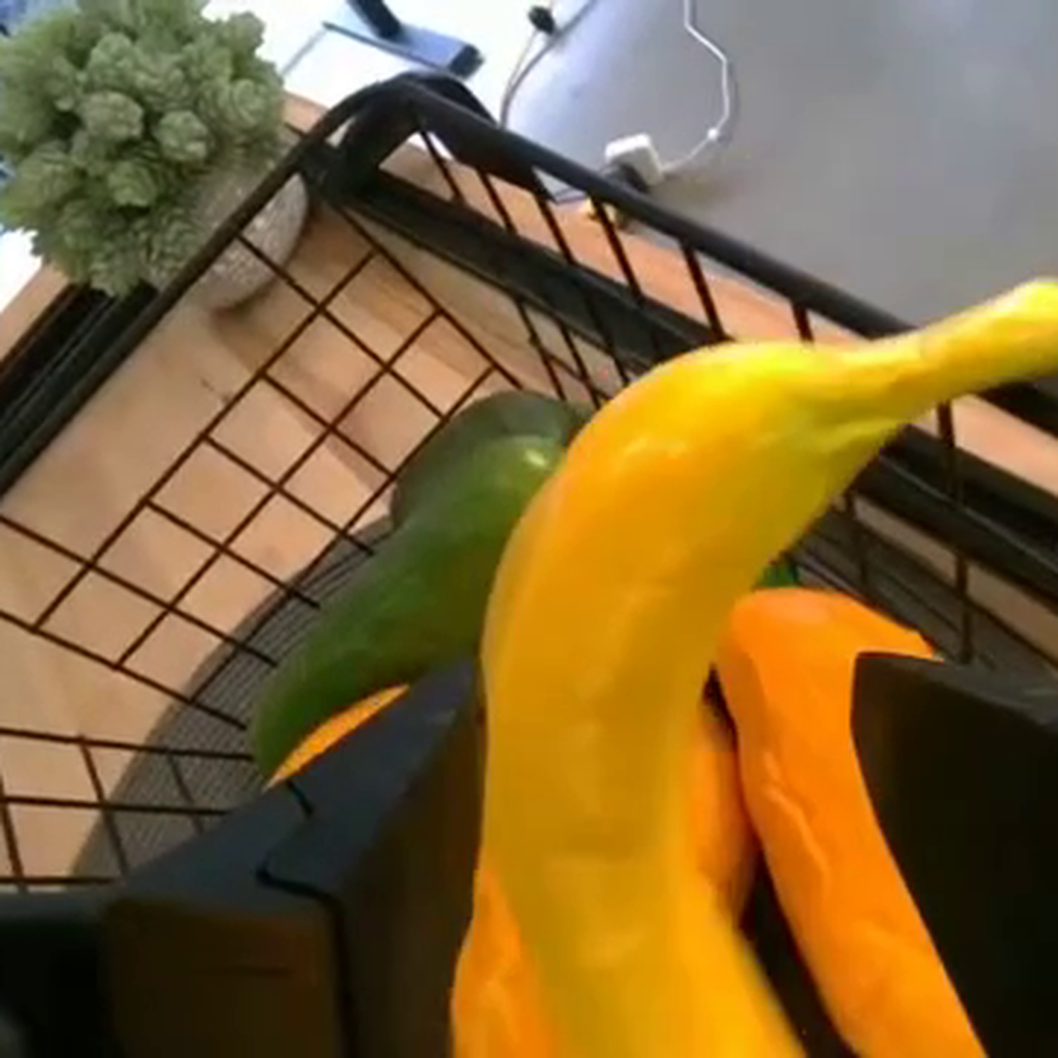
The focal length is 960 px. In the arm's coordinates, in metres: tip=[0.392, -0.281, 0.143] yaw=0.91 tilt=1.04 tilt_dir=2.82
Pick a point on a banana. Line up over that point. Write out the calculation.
Banana: pixel (656, 592)
Where the gripper would land: (943, 928)
Gap right in the picture ≈ -0.006 m
Gap up in the picture ≈ 0.021 m
Picture right, in the arm's axes = (cos(yaw), sin(yaw)) = (cos(0.91), sin(0.91)) = (0.614, 0.790)
Picture up, in the arm's axes = (-sin(yaw), cos(yaw)) = (-0.790, 0.614)
Move = gap right × picture right + gap up × picture up = -0.006 × (0.614, 0.790) + 0.021 × (-0.790, 0.614) = (-0.020, 0.008) m
New position = tip + move = (0.392, -0.281) + (-0.020, 0.008) = (0.372, -0.273) m
Length of the move = √((-0.020)² + 0.008²) = 0.022 m
Lined up to begin with (within 0.02 m)? 0.022 ≥ 0.02, so no
